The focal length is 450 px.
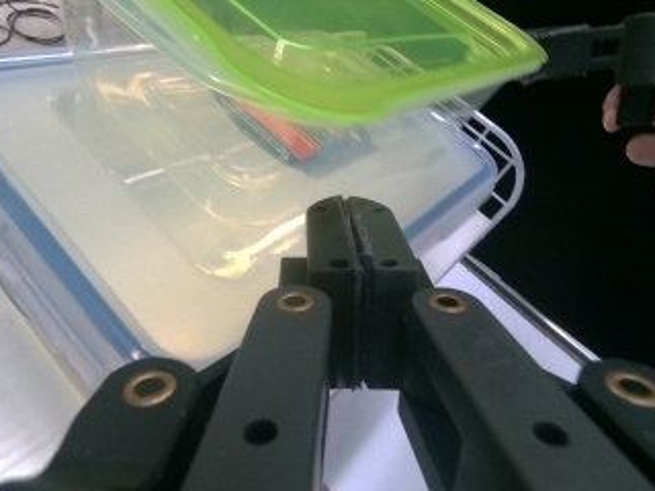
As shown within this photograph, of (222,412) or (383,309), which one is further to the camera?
(383,309)

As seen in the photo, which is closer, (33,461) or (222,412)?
(222,412)

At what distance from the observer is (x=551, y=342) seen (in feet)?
1.91

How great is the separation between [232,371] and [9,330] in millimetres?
125

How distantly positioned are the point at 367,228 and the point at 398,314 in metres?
0.02

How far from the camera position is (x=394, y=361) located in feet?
0.29

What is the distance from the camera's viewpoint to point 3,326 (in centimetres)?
14.4

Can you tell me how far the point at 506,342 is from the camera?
6.9 centimetres

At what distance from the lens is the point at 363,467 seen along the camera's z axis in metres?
0.37

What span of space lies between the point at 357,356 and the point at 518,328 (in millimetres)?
546

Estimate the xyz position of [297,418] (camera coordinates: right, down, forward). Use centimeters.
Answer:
(-0.4, 2.1, 5.3)

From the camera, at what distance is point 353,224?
0.350 ft

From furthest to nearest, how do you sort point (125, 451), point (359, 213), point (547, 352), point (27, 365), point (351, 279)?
point (547, 352)
point (27, 365)
point (359, 213)
point (351, 279)
point (125, 451)

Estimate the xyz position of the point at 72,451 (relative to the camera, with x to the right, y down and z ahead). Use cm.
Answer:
(-2.9, 2.3, 4.9)

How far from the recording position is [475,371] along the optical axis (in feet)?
0.20

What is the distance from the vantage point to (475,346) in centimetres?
6.7

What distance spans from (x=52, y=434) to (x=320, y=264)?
4.18 inches

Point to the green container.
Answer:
(332,62)
